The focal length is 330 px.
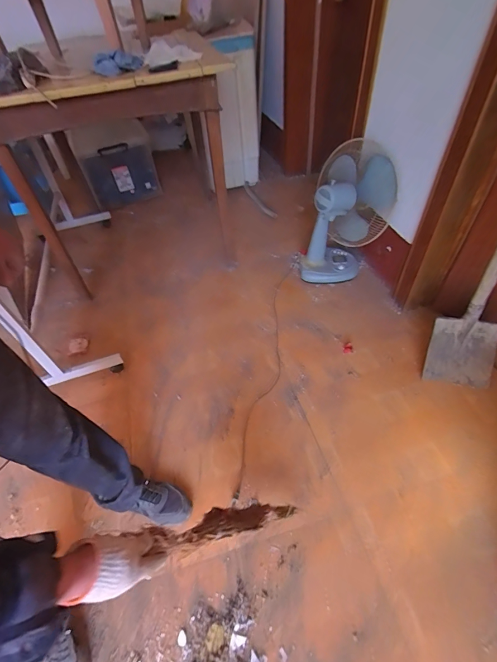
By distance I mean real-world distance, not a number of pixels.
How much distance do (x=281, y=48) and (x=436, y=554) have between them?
2.22m

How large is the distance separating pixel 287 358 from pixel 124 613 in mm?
876

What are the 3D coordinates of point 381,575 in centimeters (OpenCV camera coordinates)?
(33.1, 61.2, 81.6)

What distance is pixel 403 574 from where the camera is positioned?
81.4 centimetres

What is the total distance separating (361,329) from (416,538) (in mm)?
734

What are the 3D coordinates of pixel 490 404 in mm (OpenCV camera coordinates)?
(829, 251, 1118)

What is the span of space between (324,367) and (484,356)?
0.54 meters

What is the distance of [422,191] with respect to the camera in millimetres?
1174

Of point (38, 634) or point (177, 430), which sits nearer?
point (38, 634)

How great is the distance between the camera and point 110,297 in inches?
60.62

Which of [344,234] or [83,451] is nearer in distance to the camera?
[83,451]

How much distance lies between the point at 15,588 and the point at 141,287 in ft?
4.42

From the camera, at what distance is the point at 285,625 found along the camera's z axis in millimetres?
770

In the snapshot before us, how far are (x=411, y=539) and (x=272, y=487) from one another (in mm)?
385

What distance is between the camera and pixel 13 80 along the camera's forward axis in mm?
939

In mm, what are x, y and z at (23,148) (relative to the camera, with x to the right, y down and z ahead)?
(-1219, -992, 1770)

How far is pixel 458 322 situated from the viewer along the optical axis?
3.628ft

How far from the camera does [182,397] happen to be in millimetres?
1192

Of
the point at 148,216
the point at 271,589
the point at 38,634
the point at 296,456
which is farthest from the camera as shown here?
the point at 148,216

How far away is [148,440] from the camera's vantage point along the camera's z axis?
1.11 metres

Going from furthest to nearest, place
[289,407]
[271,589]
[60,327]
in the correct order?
[60,327], [289,407], [271,589]

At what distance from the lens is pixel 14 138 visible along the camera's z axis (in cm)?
102.7
